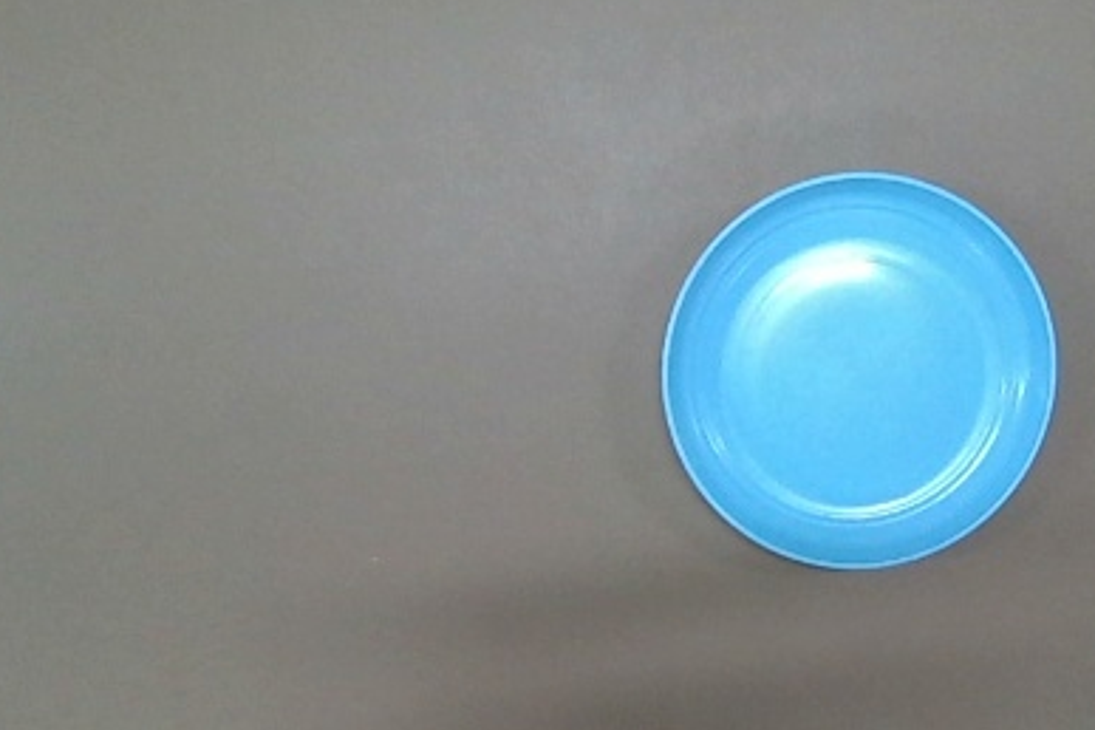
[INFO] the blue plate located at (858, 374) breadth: 0.198 m
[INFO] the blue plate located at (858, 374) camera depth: 0.564 m
